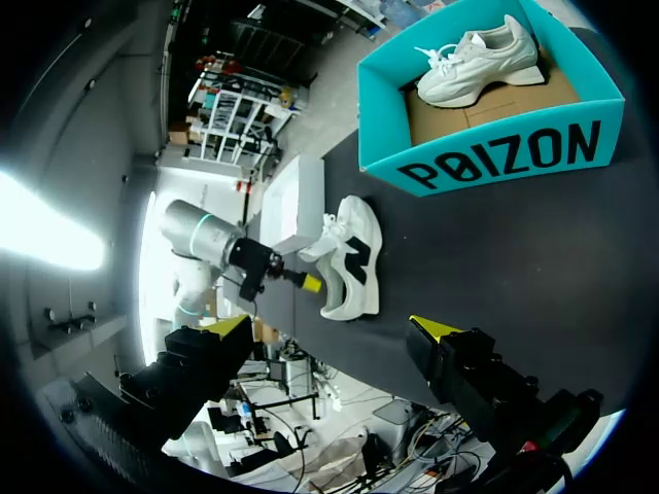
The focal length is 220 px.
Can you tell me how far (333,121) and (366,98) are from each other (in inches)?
85.68

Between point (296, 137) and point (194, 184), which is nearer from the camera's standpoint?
point (296, 137)

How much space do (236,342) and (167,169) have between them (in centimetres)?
549.7

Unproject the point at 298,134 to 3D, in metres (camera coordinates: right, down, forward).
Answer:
(-0.507, -1.659, 3.021)

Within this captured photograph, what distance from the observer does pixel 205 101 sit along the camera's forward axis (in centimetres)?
262.5

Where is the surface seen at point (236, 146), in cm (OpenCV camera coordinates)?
(-207.4, -210.4, 412.2)

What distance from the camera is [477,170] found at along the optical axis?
0.812 feet

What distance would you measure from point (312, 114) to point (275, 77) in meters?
1.100

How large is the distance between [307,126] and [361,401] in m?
3.310

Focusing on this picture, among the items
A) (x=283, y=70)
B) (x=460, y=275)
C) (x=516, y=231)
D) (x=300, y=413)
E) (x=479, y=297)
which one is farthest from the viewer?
(x=283, y=70)

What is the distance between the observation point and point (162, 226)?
1.213ft

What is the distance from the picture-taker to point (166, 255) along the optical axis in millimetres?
3623

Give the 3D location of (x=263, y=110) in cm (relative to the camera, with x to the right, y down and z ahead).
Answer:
(-132.0, -256.2, 352.2)

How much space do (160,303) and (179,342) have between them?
4.952 m

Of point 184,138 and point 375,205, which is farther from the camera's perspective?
point 184,138

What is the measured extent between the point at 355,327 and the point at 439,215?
33.7 centimetres

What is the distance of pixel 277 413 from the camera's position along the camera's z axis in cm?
264.7

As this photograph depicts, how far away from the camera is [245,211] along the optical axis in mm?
4747

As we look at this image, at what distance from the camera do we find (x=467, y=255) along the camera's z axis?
0.312m

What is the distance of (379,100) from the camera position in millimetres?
370

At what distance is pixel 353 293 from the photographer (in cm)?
43.3

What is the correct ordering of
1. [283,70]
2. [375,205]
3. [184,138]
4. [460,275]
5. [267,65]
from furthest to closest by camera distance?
[184,138] → [283,70] → [267,65] → [375,205] → [460,275]

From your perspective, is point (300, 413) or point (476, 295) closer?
point (476, 295)
